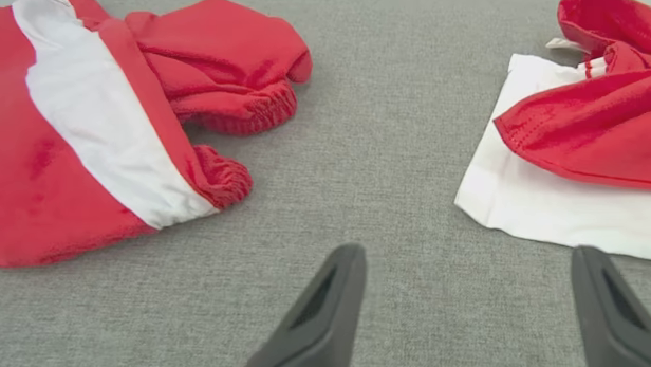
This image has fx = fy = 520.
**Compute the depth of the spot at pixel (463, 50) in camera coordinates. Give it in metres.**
0.327 metres

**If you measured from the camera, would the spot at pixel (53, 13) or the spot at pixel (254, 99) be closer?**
the spot at pixel (254, 99)

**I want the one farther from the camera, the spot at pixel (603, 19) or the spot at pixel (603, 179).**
the spot at pixel (603, 19)

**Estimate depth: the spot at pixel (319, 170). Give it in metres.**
0.253 metres

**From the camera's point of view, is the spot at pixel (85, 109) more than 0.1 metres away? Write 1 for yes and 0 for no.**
1

